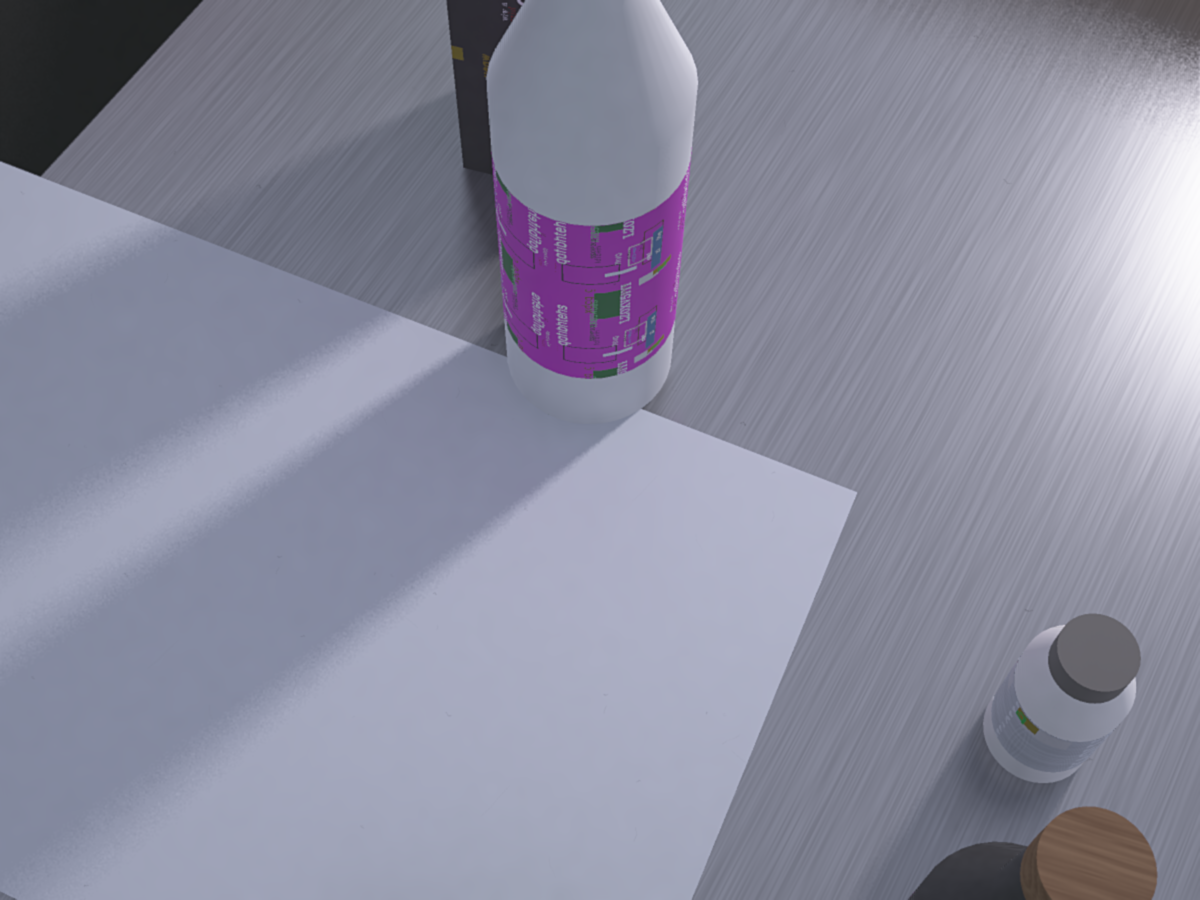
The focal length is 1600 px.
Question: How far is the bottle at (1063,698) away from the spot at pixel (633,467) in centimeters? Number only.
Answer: 21.6

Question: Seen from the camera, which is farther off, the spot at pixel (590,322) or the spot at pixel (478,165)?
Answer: spot at pixel (478,165)

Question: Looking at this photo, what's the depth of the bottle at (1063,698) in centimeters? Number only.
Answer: 58.6

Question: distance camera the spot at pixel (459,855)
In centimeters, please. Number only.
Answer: 62.9

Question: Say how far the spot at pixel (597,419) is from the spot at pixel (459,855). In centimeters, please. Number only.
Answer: 20.2

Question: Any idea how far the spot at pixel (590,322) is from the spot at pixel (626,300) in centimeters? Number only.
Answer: 1.9

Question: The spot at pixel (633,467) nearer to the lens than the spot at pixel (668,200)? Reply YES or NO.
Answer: NO

